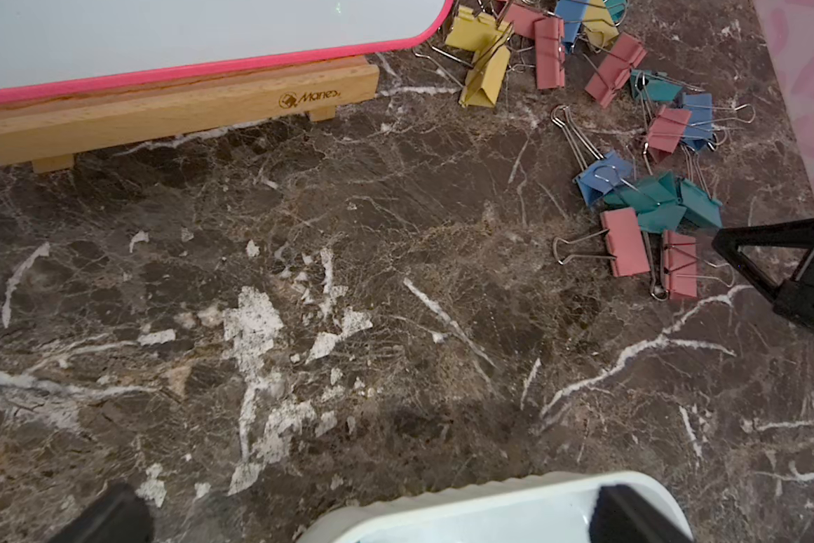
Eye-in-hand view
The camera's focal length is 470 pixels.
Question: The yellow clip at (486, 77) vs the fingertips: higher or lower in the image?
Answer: Higher.

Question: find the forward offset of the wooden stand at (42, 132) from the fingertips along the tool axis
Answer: 13.7 centimetres.

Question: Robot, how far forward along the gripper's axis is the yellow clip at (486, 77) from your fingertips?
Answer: 30.0 centimetres.

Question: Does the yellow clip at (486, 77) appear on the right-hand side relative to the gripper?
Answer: Yes.

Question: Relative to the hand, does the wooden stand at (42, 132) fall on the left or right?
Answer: Left.

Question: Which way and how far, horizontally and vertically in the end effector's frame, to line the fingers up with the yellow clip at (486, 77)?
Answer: Right: 8.6 centimetres, up: 3.1 centimetres.

